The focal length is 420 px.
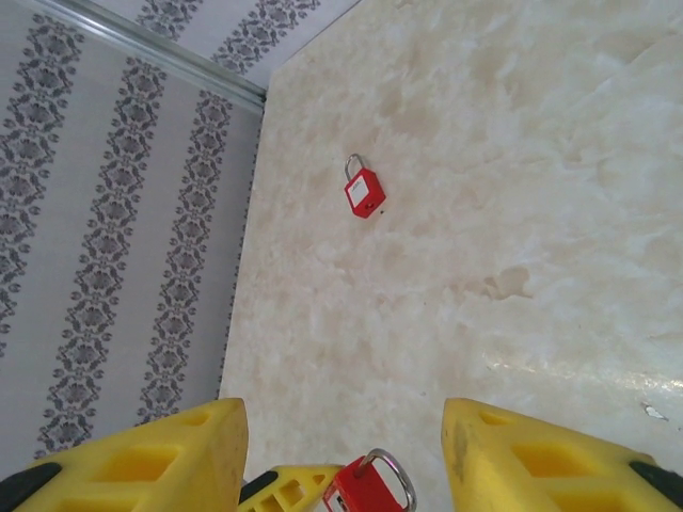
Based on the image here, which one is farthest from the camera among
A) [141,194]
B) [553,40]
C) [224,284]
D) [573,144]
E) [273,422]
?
[224,284]

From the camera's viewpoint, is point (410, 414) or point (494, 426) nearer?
point (494, 426)

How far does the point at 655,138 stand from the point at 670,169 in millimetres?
25

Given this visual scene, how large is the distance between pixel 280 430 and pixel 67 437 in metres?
0.355

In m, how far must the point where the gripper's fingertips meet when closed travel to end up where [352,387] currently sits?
0.384

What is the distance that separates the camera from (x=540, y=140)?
0.347 m

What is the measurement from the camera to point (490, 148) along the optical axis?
15.12 inches

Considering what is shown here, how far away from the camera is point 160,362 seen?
73.4 cm

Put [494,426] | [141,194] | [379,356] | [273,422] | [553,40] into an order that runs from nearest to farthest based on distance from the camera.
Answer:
[494,426] → [553,40] → [379,356] → [273,422] → [141,194]

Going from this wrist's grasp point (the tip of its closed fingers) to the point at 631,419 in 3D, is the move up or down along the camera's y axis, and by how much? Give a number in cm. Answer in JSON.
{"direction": "down", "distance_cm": 6.5}

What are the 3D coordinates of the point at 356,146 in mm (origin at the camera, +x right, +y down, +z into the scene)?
(20, -148, 547)

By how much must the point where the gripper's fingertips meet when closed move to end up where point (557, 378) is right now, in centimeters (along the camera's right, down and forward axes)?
(15.5, 4.9, 20.6)

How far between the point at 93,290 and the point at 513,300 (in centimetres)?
64.1

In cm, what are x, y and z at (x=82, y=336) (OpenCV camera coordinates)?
(-41.3, 12.1, 66.3)

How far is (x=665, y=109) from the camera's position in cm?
28.1

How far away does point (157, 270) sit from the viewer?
743 mm

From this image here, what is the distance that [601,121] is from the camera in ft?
1.023

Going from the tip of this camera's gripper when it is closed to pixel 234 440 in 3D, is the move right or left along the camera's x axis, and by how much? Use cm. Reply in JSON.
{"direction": "left", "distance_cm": 2.2}

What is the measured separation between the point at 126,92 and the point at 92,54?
7.3 centimetres

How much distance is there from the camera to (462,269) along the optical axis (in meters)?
0.381

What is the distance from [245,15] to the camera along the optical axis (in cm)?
67.6

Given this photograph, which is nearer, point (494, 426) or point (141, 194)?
point (494, 426)

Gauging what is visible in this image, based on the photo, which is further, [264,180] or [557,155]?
[264,180]

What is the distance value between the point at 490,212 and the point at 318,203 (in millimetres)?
277

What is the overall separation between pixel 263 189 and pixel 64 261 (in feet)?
1.100

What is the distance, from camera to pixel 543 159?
342 mm

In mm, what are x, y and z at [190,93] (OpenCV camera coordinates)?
(-292, -323, 805)
